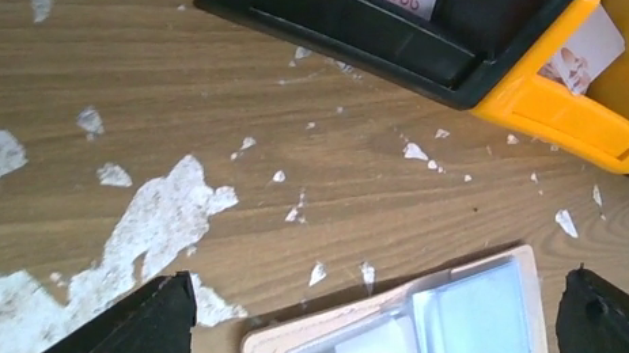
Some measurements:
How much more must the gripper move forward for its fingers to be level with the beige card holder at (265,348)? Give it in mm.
About 66 millimeters.
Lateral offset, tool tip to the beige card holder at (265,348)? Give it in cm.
3.9 centimeters to the left.
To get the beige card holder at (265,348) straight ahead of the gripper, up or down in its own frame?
Down.
